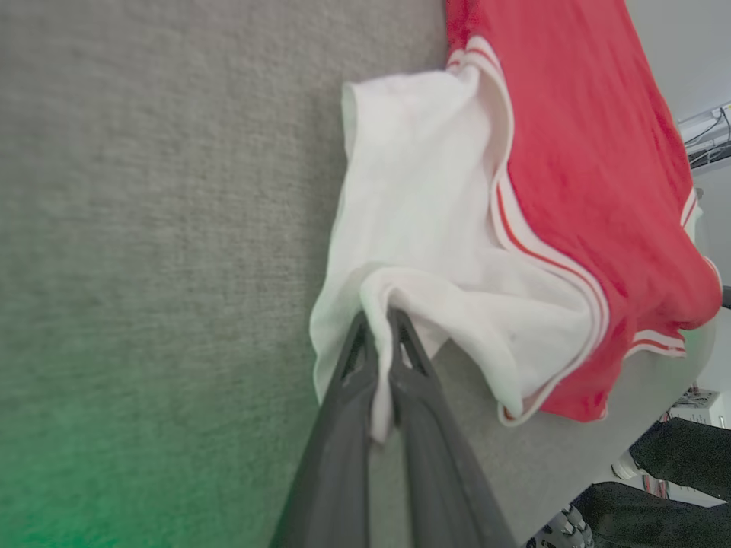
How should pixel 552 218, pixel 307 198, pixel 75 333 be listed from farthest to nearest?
pixel 552 218, pixel 307 198, pixel 75 333

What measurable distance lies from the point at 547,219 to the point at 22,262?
188 mm

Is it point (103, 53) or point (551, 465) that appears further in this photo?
point (551, 465)

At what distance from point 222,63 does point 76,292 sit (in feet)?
0.247

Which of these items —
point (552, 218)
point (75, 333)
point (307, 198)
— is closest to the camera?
point (75, 333)

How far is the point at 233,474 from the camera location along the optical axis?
0.101 meters

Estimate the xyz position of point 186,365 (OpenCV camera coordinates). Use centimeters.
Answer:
(-4.5, 2.3, 9.6)

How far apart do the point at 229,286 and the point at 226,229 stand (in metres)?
0.016

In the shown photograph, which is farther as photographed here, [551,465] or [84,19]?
[551,465]

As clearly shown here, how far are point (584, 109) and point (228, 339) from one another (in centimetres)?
22.6

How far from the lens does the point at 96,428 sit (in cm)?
8.5

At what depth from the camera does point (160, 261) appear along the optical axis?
95 mm

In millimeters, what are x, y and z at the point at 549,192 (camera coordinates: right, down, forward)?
(89, -40, 179)

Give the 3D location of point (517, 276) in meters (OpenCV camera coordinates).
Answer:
(0.064, 0.001, 0.156)

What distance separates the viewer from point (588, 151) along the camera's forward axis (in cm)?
20.0

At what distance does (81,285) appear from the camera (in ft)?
0.282

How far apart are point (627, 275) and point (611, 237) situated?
23 millimetres

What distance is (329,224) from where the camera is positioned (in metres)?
0.119

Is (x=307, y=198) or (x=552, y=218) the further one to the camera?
(x=552, y=218)

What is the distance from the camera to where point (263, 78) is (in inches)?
4.65

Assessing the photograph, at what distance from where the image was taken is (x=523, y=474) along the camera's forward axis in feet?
0.604

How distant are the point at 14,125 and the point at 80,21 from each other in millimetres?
33

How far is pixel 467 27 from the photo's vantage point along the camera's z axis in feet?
0.545
